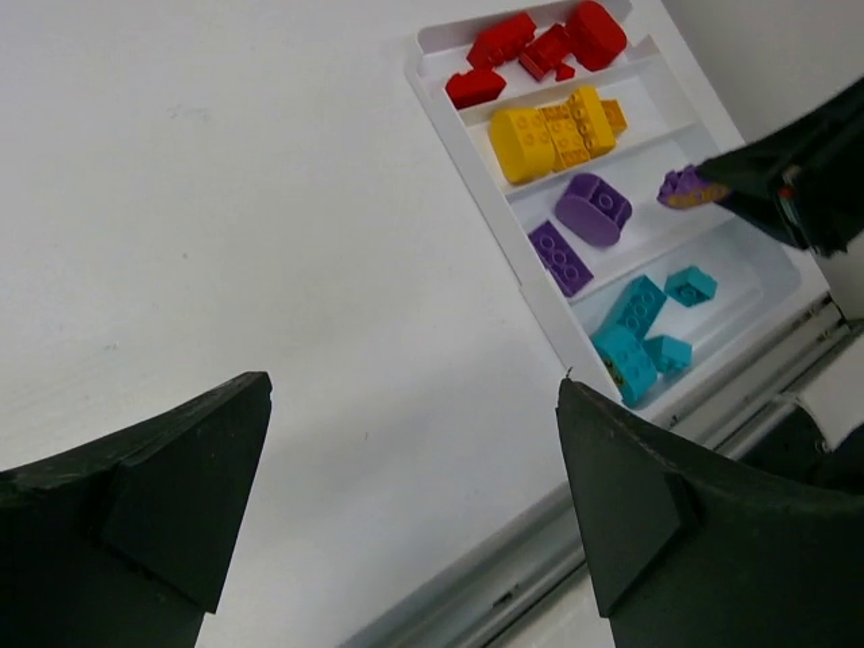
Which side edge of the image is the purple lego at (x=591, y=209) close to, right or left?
right
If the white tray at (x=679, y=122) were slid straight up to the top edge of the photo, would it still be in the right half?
yes
